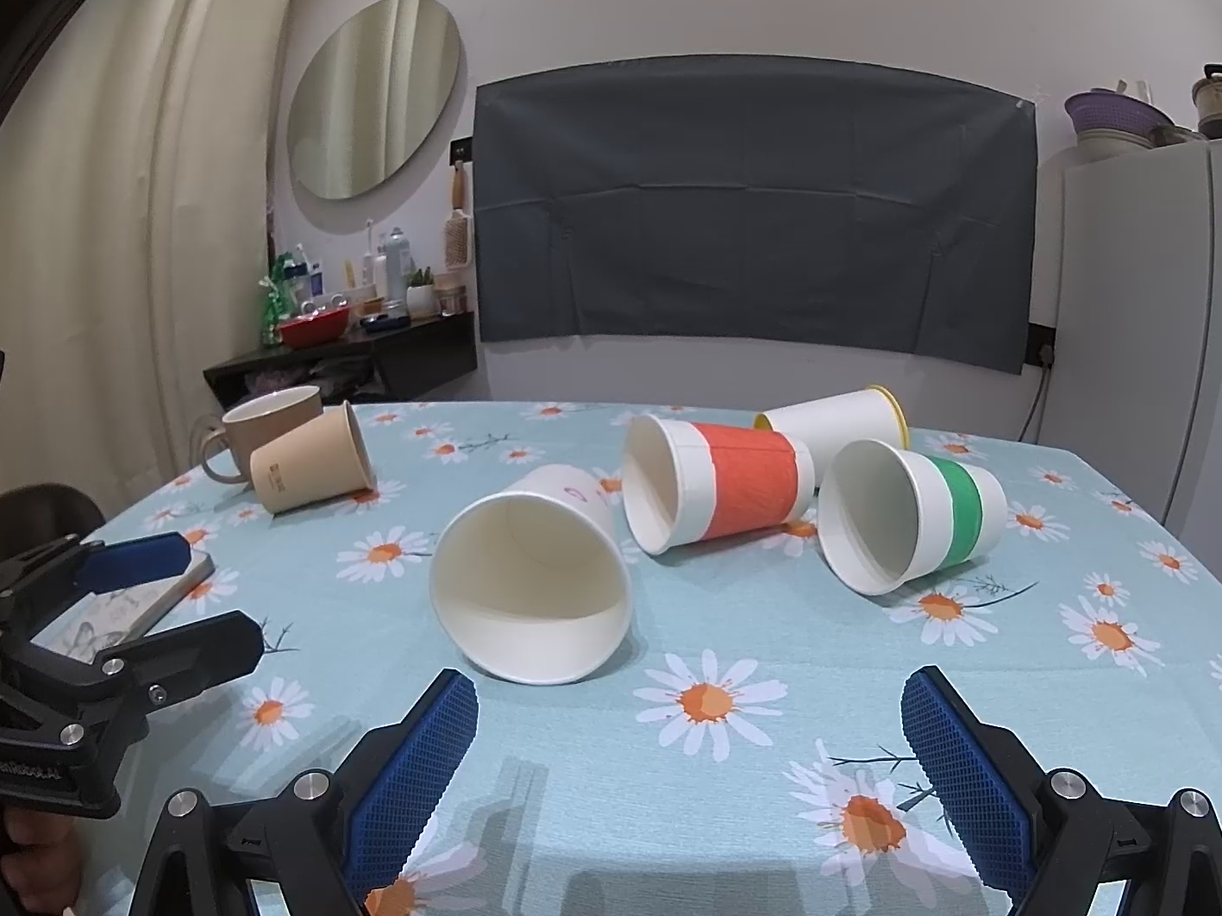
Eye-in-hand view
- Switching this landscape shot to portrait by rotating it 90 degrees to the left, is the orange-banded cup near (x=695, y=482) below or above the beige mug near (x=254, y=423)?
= above
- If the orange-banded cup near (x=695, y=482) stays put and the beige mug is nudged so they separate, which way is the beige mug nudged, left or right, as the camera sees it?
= left
